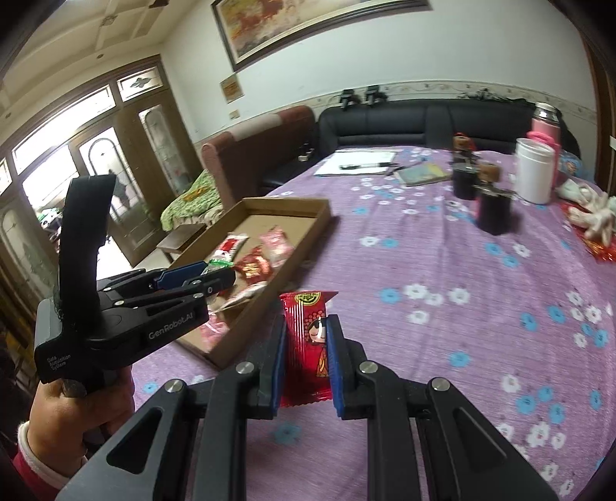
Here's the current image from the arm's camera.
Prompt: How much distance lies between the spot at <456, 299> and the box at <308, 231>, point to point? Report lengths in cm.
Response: Around 20.8 cm.

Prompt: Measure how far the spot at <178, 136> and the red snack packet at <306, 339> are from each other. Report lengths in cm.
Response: ~360.7 cm

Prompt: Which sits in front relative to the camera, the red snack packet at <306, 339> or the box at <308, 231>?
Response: The red snack packet is the nearer one.

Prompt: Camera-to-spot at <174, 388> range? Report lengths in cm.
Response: It's about 6.0 cm away.

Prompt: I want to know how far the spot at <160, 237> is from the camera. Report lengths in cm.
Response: Roughly 278.0 cm.

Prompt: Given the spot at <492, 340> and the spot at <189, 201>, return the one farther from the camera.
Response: That would be the spot at <189, 201>.

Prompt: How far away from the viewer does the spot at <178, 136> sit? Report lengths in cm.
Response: That's 266.6 cm.

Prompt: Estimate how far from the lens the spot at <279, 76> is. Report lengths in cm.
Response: The depth is 163.5 cm.

